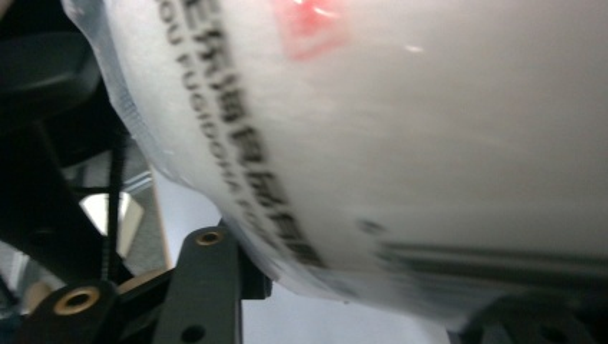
Q1. How far into the scene is pixel (x=132, y=204), counting from the camera?
(1) 359 mm
(2) 619 mm
(3) 208 mm
(4) 1068 mm
A1. (4)

Q2. What is the depth value of pixel (x=38, y=235)?
(1) 436 mm
(2) 735 mm
(3) 259 mm
A2. (3)

Q3. Find the depth of pixel (x=129, y=211).
(1) 359 mm
(2) 614 mm
(3) 1049 mm
A3. (3)

Q4. Please tell me the depth of pixel (x=33, y=178) as seen from the camera.
(1) 232 mm
(2) 1076 mm
(3) 108 mm
(4) 500 mm
A4. (1)

Q5. Pixel (x=98, y=252) closer than pixel (x=40, y=53)?
(1) Yes
(2) No
A5. (2)

Q6. How far away from the viewer does pixel (x=38, y=40) sit?
(1) 219 mm
(2) 433 mm
A6. (1)

